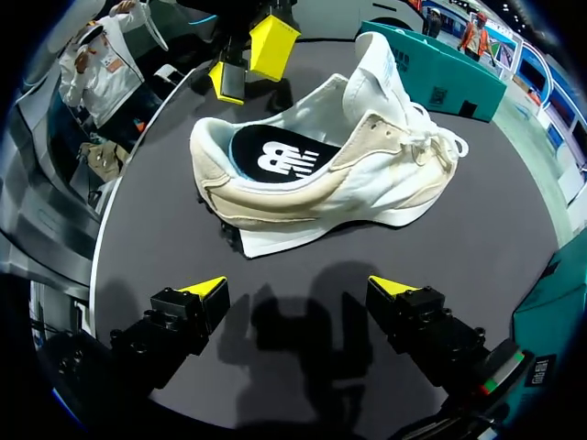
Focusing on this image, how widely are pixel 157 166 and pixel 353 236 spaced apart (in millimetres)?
328

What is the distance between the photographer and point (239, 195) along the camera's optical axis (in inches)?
4.54

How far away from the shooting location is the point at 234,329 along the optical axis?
14.8cm

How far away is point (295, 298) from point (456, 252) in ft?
0.597

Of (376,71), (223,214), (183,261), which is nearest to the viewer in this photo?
(376,71)

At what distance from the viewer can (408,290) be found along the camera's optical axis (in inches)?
2.97

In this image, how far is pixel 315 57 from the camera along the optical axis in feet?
1.505

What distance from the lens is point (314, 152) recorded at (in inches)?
5.81

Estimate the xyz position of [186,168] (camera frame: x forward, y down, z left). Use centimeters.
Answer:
(25.4, -6.4, 16.7)

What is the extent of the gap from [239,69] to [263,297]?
7.52 inches

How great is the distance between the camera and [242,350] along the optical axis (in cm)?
13.7

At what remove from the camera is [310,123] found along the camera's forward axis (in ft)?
0.482

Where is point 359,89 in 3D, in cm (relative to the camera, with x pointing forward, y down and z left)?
(8.7, -6.6, -3.3)

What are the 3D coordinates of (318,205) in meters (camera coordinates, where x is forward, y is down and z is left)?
(0.128, -0.003, -0.014)

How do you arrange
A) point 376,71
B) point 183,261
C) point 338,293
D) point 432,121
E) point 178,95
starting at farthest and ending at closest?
point 178,95 > point 432,121 > point 183,261 > point 338,293 > point 376,71

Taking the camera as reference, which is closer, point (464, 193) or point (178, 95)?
point (464, 193)

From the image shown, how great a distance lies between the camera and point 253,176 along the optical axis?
121 millimetres

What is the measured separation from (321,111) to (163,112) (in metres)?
0.495

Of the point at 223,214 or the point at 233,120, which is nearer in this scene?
the point at 223,214

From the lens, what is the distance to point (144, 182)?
0.254 meters

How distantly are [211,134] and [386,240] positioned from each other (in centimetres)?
17.7

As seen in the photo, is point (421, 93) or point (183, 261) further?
point (421, 93)

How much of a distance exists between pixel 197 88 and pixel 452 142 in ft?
1.972
